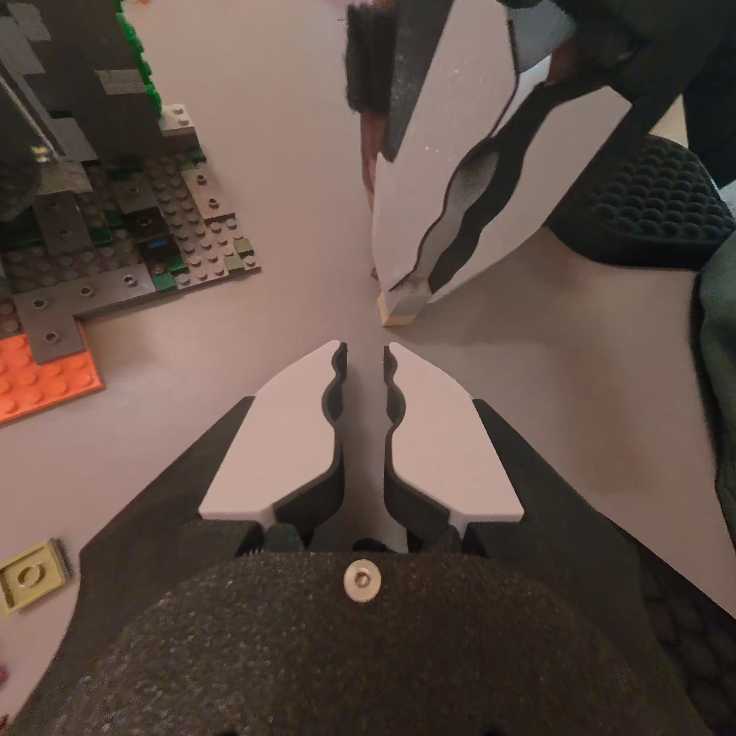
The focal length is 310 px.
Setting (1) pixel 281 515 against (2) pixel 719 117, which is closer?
(1) pixel 281 515

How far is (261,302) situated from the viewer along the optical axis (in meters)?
0.16

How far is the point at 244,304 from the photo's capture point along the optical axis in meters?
0.15

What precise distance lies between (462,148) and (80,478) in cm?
18.0

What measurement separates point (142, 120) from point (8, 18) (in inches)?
1.80

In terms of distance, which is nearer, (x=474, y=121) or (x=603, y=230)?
(x=474, y=121)

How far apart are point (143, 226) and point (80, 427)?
0.286 ft

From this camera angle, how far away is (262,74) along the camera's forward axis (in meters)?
0.21

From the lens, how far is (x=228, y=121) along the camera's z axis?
0.619ft

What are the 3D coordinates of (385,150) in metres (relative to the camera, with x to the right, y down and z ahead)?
(0.006, -0.069, 0.098)

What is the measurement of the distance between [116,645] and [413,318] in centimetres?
15.1

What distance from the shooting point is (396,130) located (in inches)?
3.70

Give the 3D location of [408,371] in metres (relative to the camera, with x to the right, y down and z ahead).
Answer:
(0.014, 0.001, 0.106)

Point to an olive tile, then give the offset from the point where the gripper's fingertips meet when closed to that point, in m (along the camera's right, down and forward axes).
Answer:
[28,577], offset (-0.112, 0.079, -0.041)

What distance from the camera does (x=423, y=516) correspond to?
0.07 m

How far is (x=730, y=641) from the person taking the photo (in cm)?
13.4

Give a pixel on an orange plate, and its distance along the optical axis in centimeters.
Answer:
(40,378), 12.1 centimeters

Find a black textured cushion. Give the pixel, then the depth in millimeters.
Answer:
(645,207), 230 millimeters

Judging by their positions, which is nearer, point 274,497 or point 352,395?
point 274,497

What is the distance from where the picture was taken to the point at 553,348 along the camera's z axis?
0.627ft
